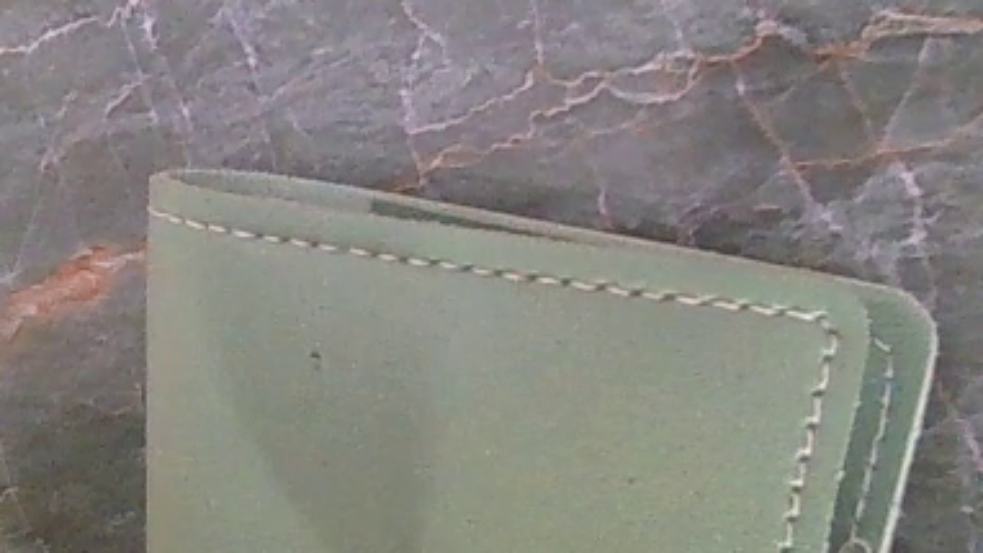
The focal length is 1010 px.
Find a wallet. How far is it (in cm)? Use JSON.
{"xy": [593, 456], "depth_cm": 9.2}
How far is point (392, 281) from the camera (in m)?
0.094
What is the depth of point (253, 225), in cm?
9.8
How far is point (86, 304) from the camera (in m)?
0.130
